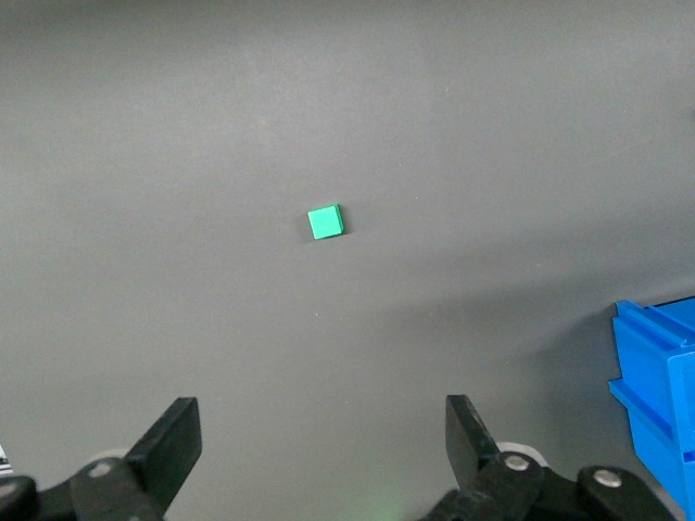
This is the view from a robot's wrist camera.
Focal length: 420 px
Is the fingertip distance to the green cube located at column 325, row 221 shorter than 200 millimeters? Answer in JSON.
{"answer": false}
